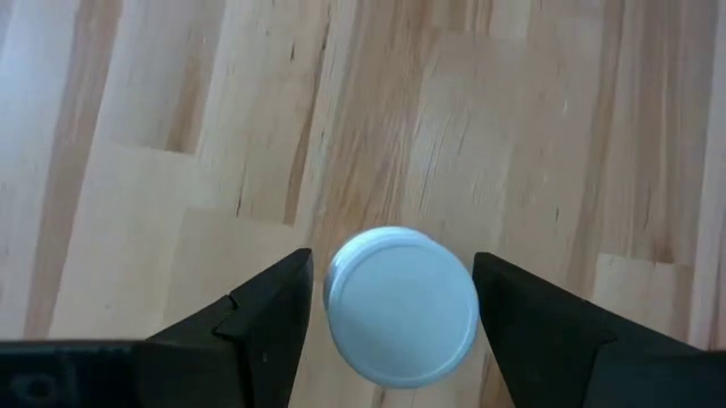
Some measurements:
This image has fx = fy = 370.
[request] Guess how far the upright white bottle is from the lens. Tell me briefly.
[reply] Looking through the camera, the upright white bottle is about 85 millimeters away.
